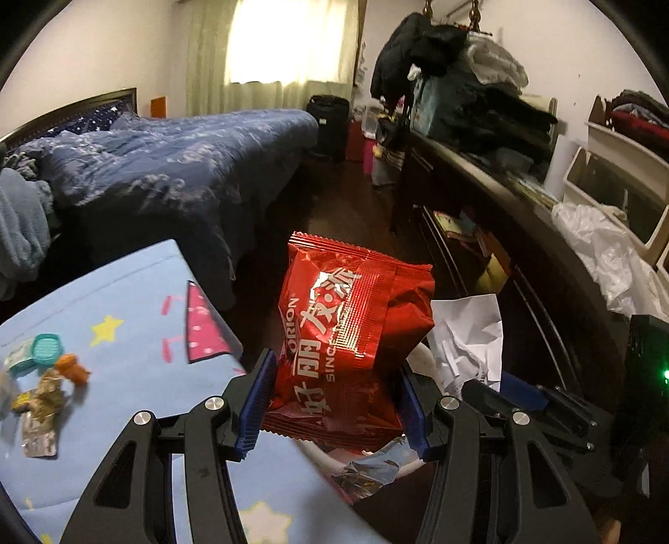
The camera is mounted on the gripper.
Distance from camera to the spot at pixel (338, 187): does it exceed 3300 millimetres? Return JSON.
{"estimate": false}
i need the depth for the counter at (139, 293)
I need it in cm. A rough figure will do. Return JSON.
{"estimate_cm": 26}
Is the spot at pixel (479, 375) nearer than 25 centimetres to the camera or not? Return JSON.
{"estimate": true}
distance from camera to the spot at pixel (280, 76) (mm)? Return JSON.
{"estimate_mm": 2135}
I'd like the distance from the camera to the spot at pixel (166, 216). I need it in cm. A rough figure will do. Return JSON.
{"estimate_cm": 48}
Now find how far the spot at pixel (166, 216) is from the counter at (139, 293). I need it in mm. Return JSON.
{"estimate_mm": 306}
